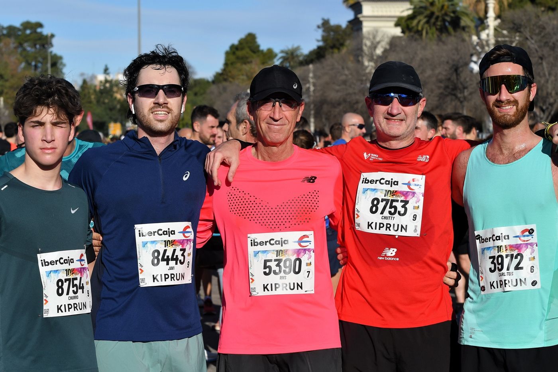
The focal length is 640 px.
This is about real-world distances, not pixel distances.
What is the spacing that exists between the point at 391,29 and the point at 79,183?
2987 inches

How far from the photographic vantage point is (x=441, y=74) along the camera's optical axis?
41.2 meters

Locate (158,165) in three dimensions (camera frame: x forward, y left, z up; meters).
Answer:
(3.95, 0.74, 0.13)

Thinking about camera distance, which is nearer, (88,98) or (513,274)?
(513,274)

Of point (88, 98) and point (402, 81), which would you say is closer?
point (402, 81)

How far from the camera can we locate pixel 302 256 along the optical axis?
3.74 metres

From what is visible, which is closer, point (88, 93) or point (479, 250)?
point (479, 250)

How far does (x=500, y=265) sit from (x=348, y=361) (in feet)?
3.64

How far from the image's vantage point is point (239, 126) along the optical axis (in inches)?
258

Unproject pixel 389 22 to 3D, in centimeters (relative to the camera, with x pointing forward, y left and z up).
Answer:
(7606, -1311, 1940)

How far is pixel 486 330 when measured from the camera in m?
3.83

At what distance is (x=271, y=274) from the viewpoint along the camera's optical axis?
12.2 feet

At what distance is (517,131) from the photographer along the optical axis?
3883mm

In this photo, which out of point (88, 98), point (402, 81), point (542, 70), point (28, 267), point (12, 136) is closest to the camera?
point (28, 267)

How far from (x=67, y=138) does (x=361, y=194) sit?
1.84 metres

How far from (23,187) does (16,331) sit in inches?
30.9

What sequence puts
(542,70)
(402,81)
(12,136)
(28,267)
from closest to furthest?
(28,267) → (402,81) → (12,136) → (542,70)

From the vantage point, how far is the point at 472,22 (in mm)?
57375

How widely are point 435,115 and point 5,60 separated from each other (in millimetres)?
72871

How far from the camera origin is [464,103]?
39.3 metres

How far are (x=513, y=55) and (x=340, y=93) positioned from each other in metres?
46.6

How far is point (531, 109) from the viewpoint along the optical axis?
4160mm

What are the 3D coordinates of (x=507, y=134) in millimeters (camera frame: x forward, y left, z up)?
(3893, -1392, 313)
